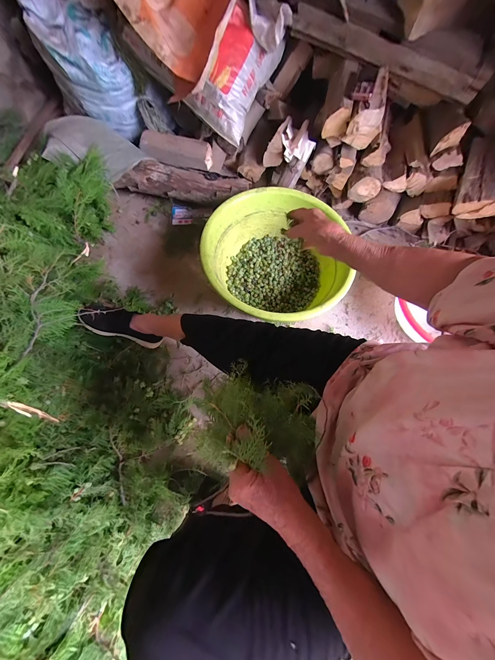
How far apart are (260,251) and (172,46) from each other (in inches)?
23.32

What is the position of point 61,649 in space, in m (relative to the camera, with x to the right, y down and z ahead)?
(-0.363, 0.624, 0.485)

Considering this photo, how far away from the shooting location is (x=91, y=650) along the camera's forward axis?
51.2 centimetres

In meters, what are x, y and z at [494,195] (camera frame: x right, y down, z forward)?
(0.693, -0.377, 0.697)

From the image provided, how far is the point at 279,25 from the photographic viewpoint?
0.69 meters

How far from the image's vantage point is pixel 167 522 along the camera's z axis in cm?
59.5

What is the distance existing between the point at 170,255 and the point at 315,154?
631 millimetres

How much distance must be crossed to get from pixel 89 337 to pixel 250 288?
20.77 inches

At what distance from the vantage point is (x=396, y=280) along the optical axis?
38.3 centimetres

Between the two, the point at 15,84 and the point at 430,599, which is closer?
the point at 430,599

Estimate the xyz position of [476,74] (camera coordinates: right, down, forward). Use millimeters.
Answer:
(578, -644, 627)

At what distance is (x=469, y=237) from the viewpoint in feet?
2.98

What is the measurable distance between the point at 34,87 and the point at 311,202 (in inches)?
46.06

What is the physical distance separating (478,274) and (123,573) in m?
0.86

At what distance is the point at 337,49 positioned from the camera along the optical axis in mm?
694

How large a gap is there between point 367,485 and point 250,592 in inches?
7.33

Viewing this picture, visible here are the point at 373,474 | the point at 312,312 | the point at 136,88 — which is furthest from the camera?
the point at 136,88

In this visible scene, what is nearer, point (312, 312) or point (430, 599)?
point (430, 599)

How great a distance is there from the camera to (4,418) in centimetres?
50.8

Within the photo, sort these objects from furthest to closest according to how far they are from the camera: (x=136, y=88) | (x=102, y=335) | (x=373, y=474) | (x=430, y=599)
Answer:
(x=136, y=88)
(x=102, y=335)
(x=373, y=474)
(x=430, y=599)

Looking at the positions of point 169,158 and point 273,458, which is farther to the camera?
point 169,158

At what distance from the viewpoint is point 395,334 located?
2.755 feet

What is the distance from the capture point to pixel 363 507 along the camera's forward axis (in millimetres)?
269
